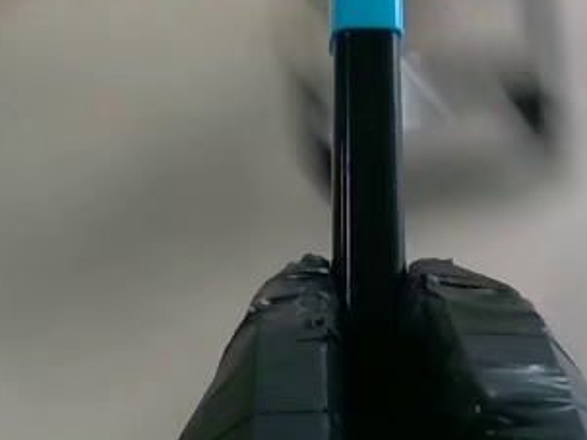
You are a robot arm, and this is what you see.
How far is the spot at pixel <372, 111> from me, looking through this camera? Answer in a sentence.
The z-distance from the camera to the spot at pixel <372, 111> is 99 mm.
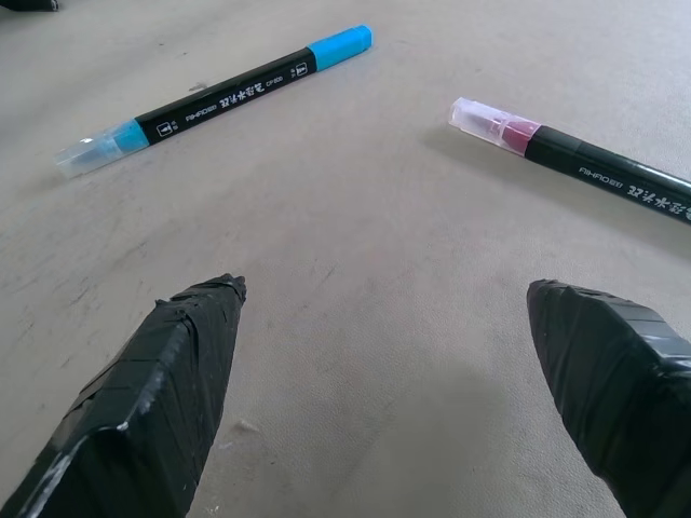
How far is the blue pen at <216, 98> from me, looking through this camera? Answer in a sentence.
The z-distance from the camera to the blue pen at <216, 98> is 183 mm.
